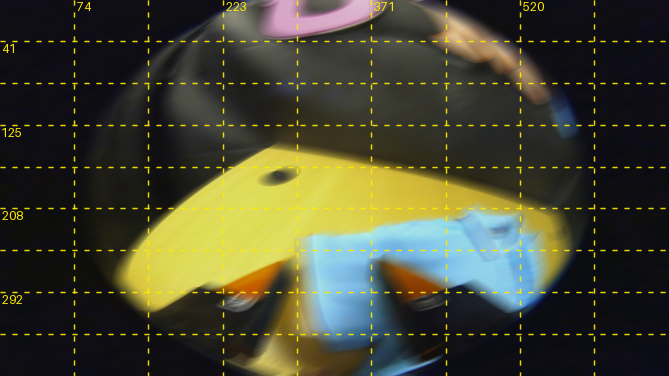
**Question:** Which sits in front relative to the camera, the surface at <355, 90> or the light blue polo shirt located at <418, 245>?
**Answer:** the light blue polo shirt located at <418, 245>

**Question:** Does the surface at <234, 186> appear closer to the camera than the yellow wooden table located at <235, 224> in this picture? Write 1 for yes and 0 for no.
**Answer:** 0

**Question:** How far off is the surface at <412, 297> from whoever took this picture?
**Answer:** 74 mm

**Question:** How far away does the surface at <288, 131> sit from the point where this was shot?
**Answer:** 340 mm

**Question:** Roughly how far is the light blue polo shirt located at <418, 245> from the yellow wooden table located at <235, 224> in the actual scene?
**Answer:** 227 mm

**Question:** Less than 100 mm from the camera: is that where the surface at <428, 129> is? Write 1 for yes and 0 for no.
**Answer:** 0

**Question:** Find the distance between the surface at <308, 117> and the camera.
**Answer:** 302 mm

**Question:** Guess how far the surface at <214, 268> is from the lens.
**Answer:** 129 mm

